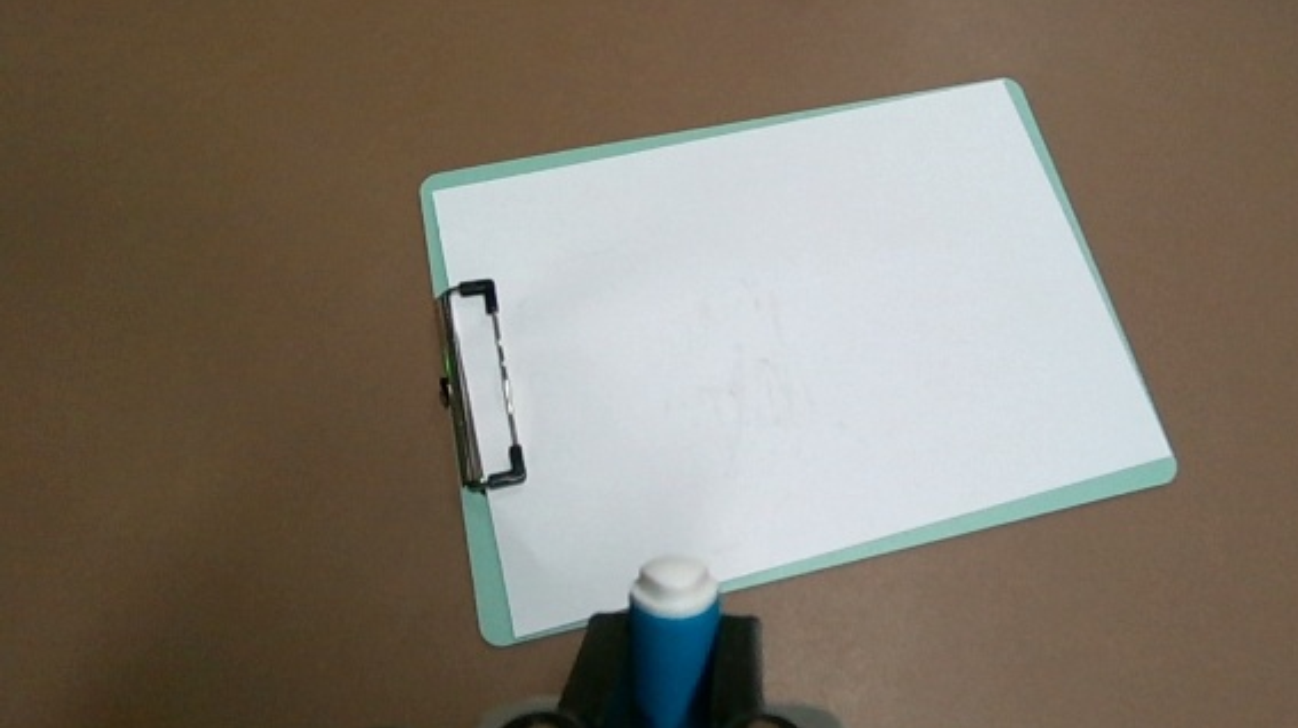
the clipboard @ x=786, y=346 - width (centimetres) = 21.9
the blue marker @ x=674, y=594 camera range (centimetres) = 14.8
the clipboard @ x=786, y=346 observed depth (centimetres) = 40.5
